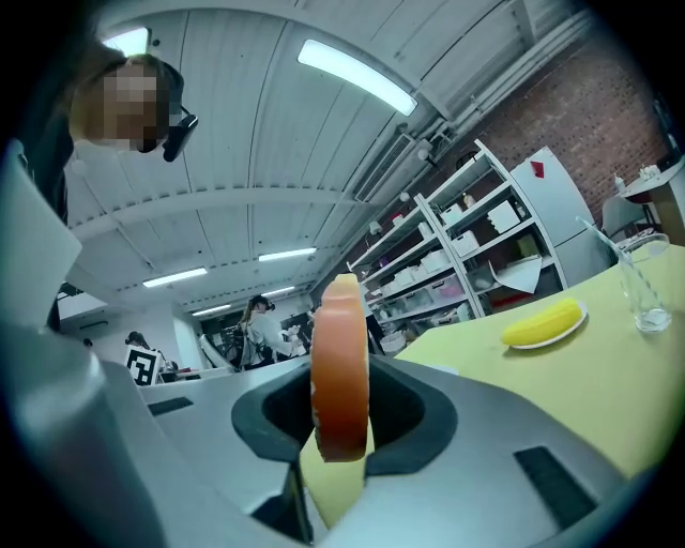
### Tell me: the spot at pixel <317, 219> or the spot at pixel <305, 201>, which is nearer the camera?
the spot at pixel <305, 201>

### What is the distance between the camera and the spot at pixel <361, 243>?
about 4.0 meters

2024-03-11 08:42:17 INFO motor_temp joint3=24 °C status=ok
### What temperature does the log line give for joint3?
24 °C

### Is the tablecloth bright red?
No, it's yellow.

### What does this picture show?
A gripper holds an orange object beside a yellow table with a corn-like item on a plate and a glass, in a large room with shelves and people.

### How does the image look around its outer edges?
The corners are dark and the view is curved, as with a fisheye lens.

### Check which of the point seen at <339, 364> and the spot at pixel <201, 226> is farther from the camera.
the spot at pixel <201, 226>

